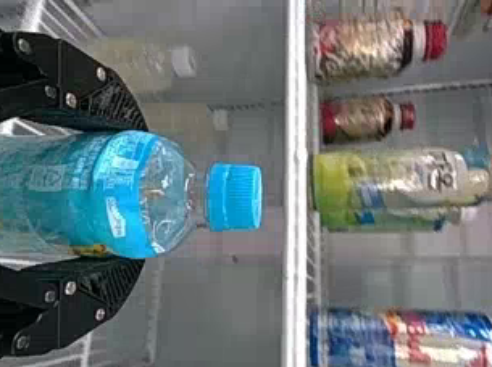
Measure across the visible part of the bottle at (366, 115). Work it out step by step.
Physical span ≈ 5.7 cm
Opposite edges: (366, 99), (368, 141)
Span in pixels = √((368 - 366)² + (141 - 99)²) = 42 px
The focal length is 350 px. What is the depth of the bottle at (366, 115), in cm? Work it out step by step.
Distance = focal length · physical span / span in pixels = 350 · 5.7 / 42 = 47.5 cm
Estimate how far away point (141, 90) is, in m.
0.405
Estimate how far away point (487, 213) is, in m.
0.523
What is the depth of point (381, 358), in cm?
24.9
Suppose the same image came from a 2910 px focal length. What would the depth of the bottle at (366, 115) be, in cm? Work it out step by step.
Distance = focal length · physical span / span in pixels = 2910 · 5.7 / 42 = 394.9 cm
